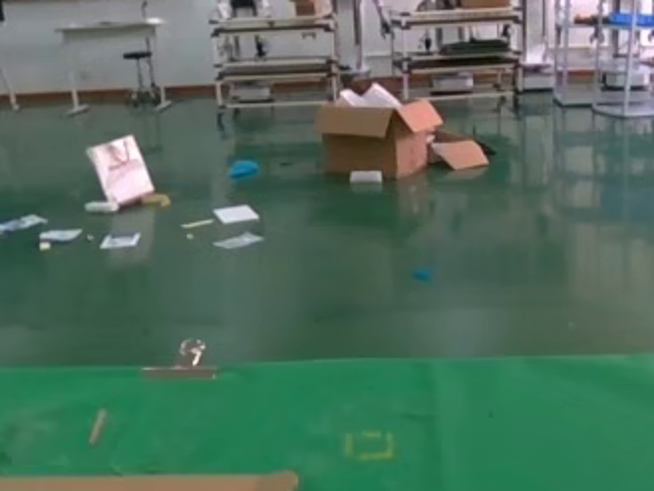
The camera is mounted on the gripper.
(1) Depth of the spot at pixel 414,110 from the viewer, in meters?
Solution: From where the picture was taken, the spot at pixel 414,110 is about 4.408 meters away.
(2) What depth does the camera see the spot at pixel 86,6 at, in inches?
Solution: In camera coordinates, the spot at pixel 86,6 has a depth of 275.7 inches.
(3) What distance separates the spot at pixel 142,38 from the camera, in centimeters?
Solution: The z-distance from the camera to the spot at pixel 142,38 is 723.7 centimeters.
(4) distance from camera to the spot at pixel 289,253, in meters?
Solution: Looking through the camera, the spot at pixel 289,253 is about 3.643 meters away.
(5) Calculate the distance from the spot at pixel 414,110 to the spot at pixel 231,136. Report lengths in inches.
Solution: From the spot at pixel 414,110 to the spot at pixel 231,136 it is 78.5 inches.
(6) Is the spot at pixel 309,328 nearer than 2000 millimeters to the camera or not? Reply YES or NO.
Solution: NO
